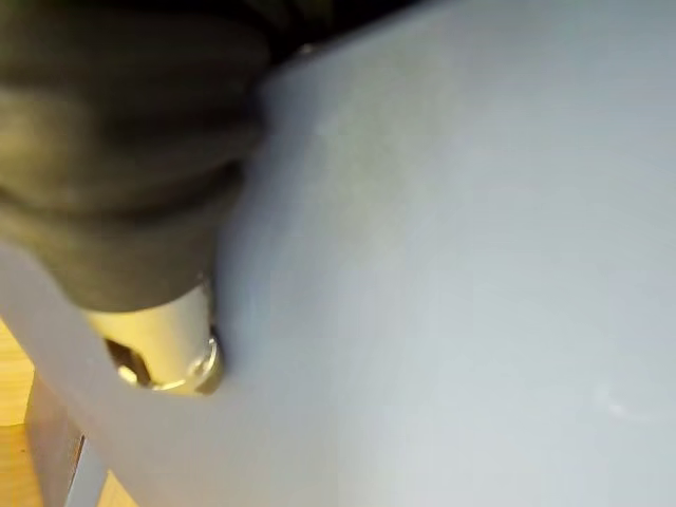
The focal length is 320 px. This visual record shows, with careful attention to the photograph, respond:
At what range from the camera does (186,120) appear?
2.71 inches

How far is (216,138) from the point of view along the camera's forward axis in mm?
69

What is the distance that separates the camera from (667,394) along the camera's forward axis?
0.280 feet

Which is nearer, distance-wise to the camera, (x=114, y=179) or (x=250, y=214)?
(x=114, y=179)

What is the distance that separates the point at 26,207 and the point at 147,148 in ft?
0.120

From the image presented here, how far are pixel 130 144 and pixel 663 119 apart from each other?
0.118 m

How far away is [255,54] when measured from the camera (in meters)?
0.059

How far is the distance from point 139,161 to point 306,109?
3.9 cm

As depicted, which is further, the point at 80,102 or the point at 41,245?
the point at 41,245

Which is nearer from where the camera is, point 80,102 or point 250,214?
point 80,102

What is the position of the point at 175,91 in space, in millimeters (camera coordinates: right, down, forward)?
(-30, -35, 64)

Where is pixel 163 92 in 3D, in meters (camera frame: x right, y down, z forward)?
(-0.034, -0.035, 0.065)

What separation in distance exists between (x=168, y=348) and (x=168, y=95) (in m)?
0.074

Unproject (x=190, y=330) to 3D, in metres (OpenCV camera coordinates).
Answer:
(-0.043, 0.020, 0.099)

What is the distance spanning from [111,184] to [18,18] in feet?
0.167

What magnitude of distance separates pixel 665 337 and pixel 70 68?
147mm

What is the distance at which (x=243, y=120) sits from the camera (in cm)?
6.9

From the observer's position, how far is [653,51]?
6.8 centimetres

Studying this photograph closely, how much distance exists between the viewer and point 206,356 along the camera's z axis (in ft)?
0.322

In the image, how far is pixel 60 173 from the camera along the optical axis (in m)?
0.070

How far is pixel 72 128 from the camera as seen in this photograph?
64 millimetres
